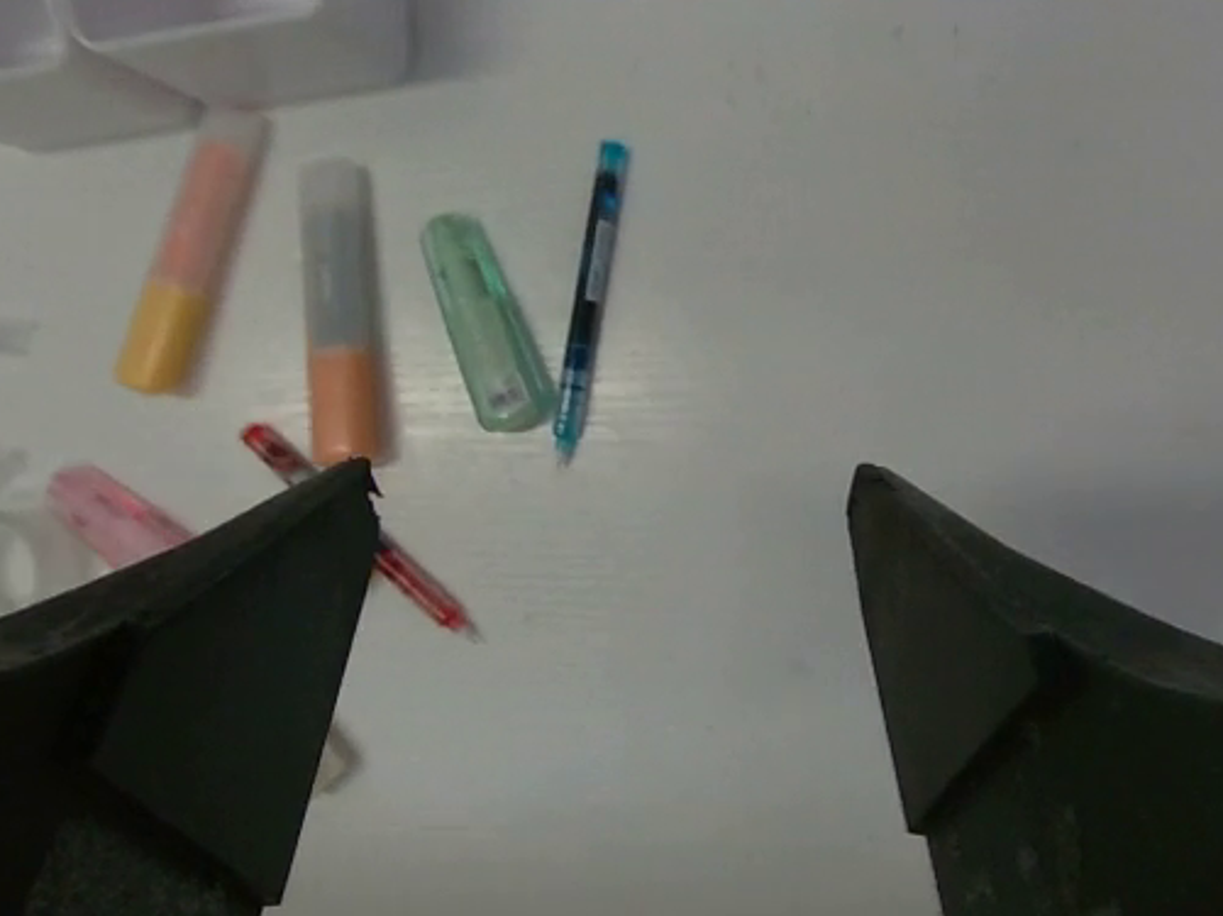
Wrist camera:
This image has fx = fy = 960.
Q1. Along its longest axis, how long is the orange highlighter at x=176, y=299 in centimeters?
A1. 11.6 cm

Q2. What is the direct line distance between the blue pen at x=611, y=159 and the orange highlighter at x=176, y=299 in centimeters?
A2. 17.8 cm

